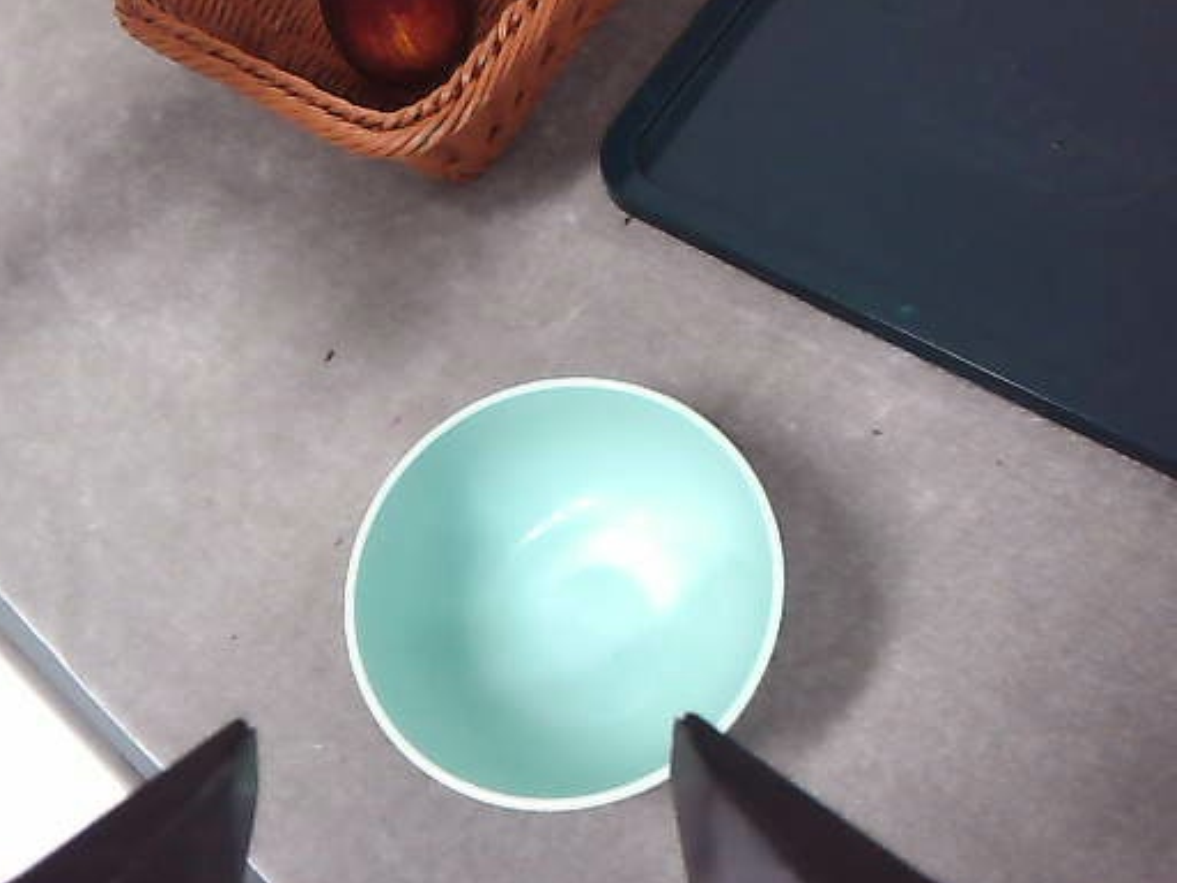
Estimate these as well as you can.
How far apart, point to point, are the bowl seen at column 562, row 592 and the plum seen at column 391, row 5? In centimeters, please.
22
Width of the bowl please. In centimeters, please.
12
